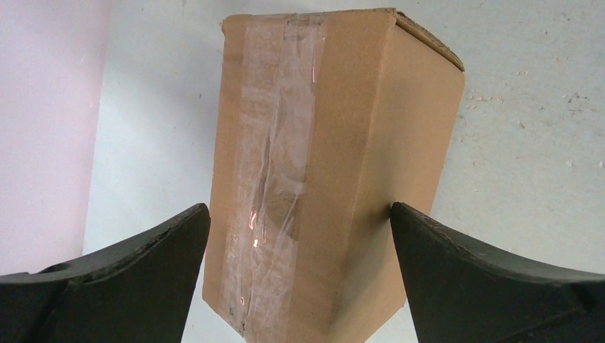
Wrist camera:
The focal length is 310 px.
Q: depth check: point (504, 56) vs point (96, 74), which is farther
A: It's point (96, 74).
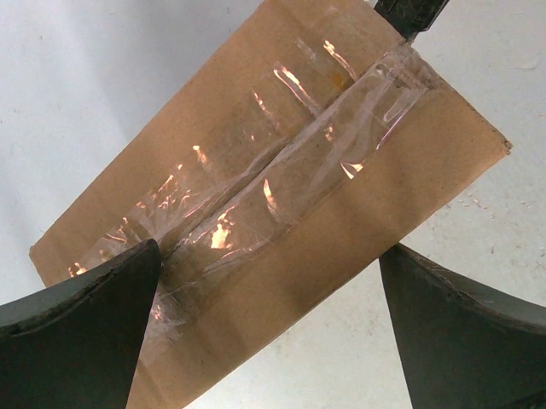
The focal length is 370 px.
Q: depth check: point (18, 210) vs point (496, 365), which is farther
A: It's point (18, 210).
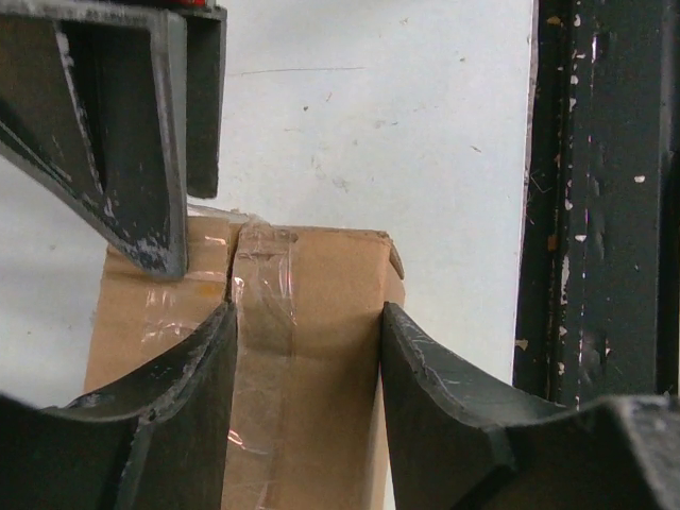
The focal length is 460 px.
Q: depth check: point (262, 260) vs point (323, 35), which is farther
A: It's point (323, 35).
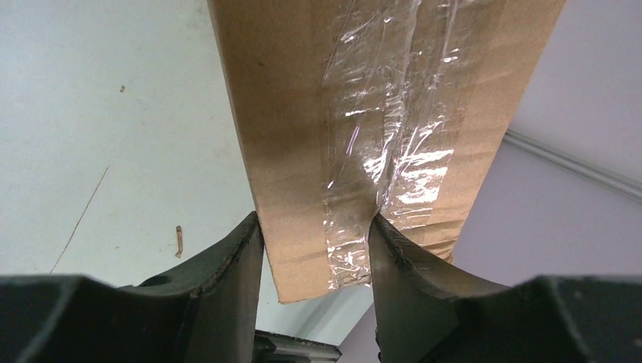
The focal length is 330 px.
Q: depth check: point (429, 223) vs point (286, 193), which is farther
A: It's point (429, 223).
